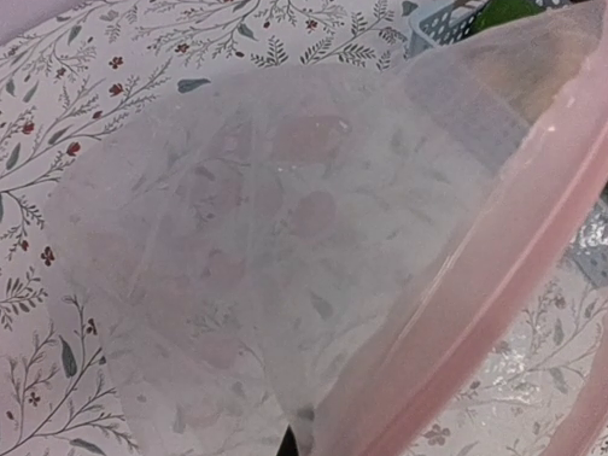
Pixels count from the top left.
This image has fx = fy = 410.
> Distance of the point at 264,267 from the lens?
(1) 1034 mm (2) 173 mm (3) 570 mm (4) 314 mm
(4) 314 mm
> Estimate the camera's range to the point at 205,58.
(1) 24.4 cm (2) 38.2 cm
(2) 38.2 cm
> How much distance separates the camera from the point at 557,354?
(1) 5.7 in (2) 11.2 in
(2) 11.2 in
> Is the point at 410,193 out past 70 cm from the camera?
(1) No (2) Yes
(1) No
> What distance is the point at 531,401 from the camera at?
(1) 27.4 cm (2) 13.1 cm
(1) 27.4 cm
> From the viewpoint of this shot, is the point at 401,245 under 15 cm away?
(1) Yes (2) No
(2) No
